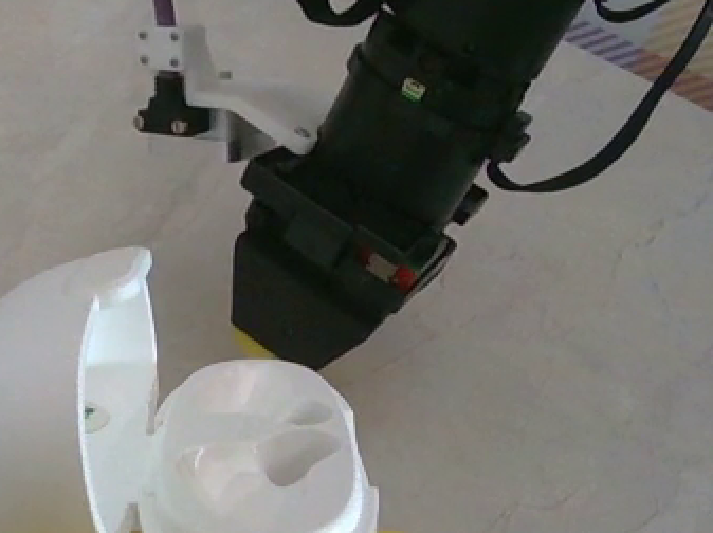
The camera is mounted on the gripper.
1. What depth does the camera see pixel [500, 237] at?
0.461 meters.
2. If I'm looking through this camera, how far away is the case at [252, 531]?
0.064 meters.
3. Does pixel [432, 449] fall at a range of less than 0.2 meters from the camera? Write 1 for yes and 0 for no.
0
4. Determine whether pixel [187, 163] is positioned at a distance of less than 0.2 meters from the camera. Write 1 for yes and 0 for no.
0
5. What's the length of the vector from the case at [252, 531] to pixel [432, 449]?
0.293 meters.
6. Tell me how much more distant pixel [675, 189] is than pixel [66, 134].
0.107 meters.
